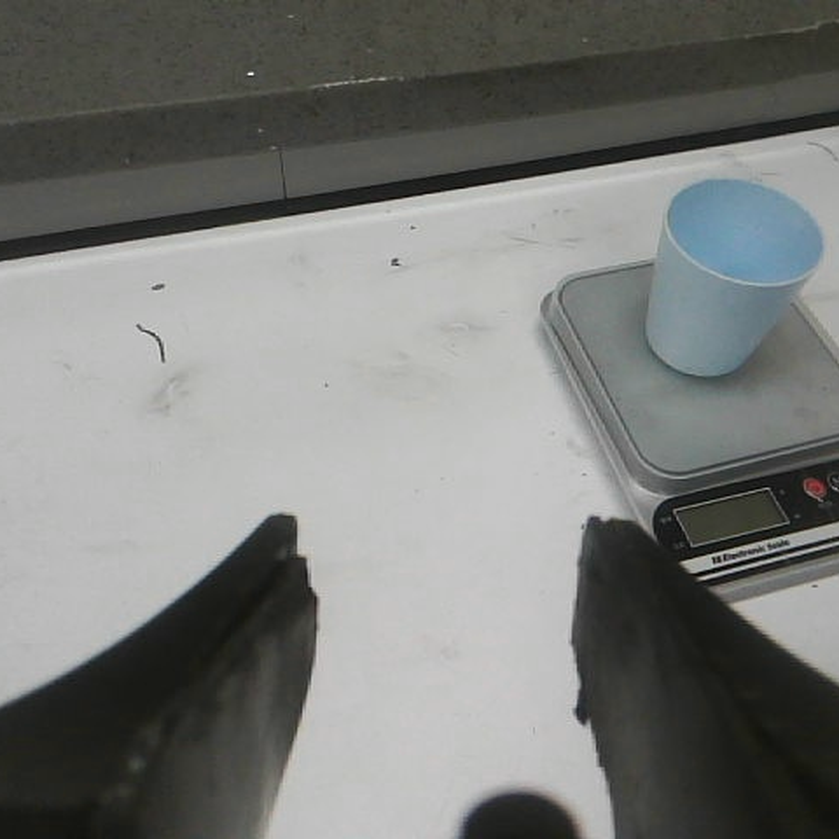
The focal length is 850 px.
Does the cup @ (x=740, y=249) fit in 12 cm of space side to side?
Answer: Yes
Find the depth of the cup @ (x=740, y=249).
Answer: 45 cm
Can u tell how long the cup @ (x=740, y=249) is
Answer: 10 cm
